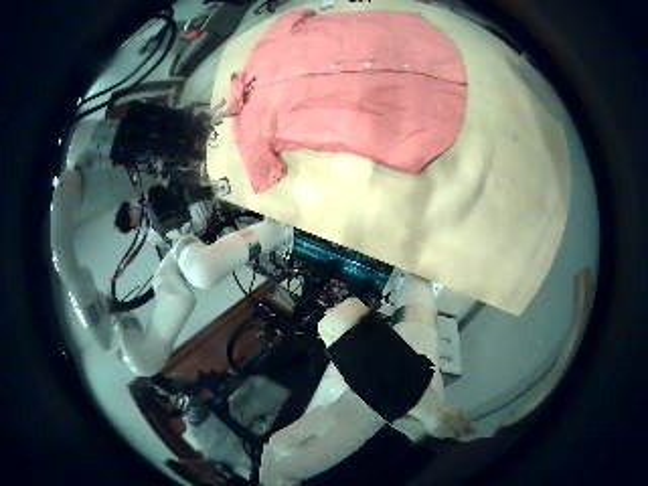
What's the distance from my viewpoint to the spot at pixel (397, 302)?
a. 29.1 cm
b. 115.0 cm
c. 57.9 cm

a.

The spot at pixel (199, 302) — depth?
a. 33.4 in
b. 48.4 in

b.

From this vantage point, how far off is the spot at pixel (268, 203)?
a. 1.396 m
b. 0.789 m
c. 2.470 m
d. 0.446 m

d.

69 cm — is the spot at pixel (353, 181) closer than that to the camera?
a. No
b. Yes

b.

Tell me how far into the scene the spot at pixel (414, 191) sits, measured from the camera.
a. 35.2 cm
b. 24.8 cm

b.

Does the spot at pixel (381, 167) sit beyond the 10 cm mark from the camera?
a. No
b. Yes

b.

